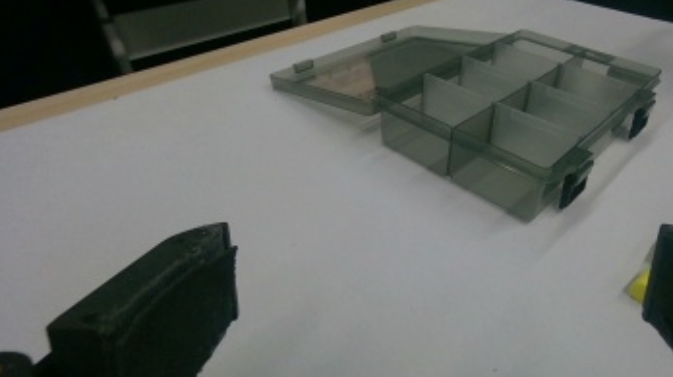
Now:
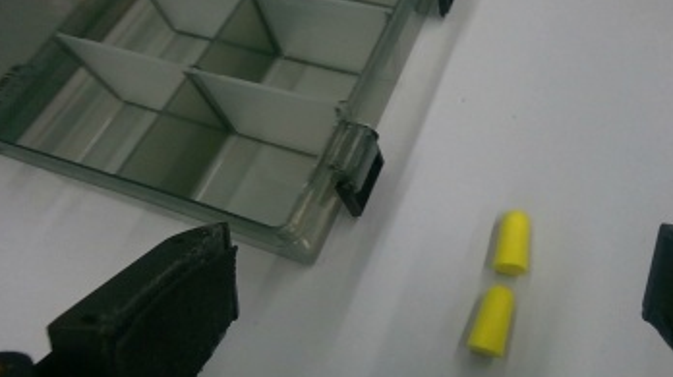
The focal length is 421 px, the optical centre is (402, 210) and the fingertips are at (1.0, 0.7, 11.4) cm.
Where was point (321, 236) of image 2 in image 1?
[538, 211]
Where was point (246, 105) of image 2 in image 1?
[513, 131]
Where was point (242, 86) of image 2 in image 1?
[524, 116]
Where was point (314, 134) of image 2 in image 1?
[550, 156]
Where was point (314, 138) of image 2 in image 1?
[547, 160]
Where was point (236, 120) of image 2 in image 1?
[498, 141]
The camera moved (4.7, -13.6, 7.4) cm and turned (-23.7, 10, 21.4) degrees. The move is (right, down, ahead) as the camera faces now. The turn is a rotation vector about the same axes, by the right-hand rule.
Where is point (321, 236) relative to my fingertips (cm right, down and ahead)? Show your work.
Match in image 1: (538, 211)
Lens distortion: small
With the camera's turn undone = (538, 211) rotated by (23.7, -10, -21.4) degrees = (428, -8)
Shift in y = -8 - 236 = -244 px
Pixels from centre = -8 - 210 = -218 px
Depth = (focal length × move down - pixels from centre × move ahead) / shift = (421 × (-13.6) - (-218) × 7.4) / (-244) = (-5725.6 - (-1613.2)) / (-244) = -4112.4 / (-244) = 16.9 cm
Right of the camera = (x - centre x) × depth / focal length = (321 - 402) × 16.9 / 421 = -3.3 cm
Down from the camera = (y - centre y) × depth / focal length = (236 - 210) × 16.9 / 421 = 1.0 cm
Offset = (right, down, depth) - fingertips = (-3.3, 1.0, 16.9) - (1.0, 0.7, 11.4) = (-4.3, 0.3, 5.5) cm
Between the fingers? no
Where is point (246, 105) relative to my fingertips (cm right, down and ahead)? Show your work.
Match in image 1: (513, 131)
Lens distortion: small
With the camera's turn undone = (513, 131) rotated by (23.7, -10, -21.4) degrees = (373, -99)
Shift in y = -99 - 105 = -204 px
Pixels from centre = -99 - 210 = -309 px
Depth = (focal length × move down - pixels from centre × move ahead) / shift = (421 × (-13.6) - (-309) × 7.4) / (-204) = (-5725.6 - (-2286.6)) / (-204) = -3439 / (-204) = 16.9 cm
Right of the camera = (x - centre x) × depth / focal length = (246 - 402) × 16.9 / 421 = -6.3 cm
Down from the camera = (y - centre y) × depth / focal length = (105 - 210) × 16.9 / 421 = -4.2 cm
Offset = (right, down, depth) - fingertips = (-6.3, -4.2, 16.9) - (1.0, 0.7, 11.4) = (-7.3, -4.9, 5.5) cm
Between the fingers? no
